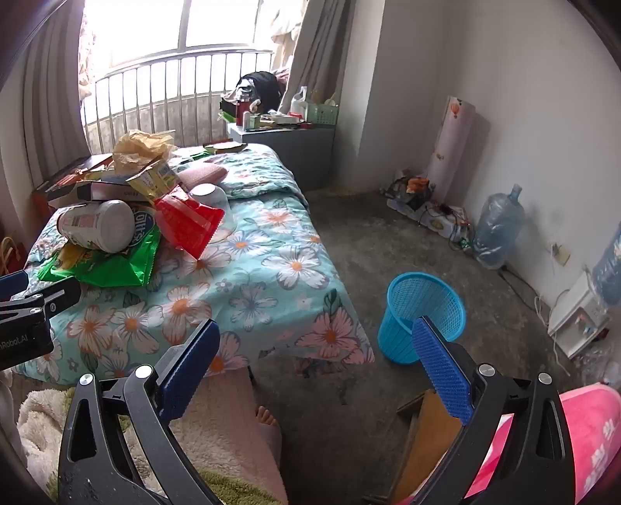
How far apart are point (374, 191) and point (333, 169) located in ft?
1.044

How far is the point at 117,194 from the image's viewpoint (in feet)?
0.754

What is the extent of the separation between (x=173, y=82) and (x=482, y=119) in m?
2.528

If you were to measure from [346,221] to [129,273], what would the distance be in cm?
113.0

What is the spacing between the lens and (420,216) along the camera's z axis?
1312 mm

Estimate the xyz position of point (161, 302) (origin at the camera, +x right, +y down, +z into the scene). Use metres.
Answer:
(-0.167, 0.050, 0.213)

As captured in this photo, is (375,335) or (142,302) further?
(375,335)

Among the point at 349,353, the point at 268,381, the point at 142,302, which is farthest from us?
the point at 268,381

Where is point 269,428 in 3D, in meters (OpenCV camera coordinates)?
(-0.117, 0.417, 0.456)

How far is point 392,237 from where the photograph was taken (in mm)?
1197

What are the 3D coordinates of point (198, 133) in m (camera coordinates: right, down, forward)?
(-1.199, -1.221, 1.976)

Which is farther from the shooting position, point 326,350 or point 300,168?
point 300,168

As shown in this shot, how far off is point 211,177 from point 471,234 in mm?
1365

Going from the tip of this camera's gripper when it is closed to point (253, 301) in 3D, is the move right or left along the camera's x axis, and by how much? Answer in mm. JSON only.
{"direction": "left", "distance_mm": 66}

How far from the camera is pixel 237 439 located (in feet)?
0.601

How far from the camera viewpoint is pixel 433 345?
3.27 inches

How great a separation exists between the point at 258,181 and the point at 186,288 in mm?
244

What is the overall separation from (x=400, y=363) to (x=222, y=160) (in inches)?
30.01

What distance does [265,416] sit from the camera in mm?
500

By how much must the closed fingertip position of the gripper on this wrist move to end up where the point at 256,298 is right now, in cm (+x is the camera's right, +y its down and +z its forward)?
(-6.3, 0.8, 10.7)

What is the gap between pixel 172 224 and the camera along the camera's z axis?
0.805 ft

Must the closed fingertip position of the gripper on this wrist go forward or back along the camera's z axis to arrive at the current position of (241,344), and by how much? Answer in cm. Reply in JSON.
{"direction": "forward", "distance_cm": 8.6}

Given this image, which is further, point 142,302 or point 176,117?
point 176,117

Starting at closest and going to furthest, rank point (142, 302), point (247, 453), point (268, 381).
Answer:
point (247, 453), point (142, 302), point (268, 381)

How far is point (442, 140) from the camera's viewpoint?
116.9 centimetres

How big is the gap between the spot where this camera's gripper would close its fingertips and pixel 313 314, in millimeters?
116

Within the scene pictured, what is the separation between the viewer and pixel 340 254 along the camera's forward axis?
3.444 ft
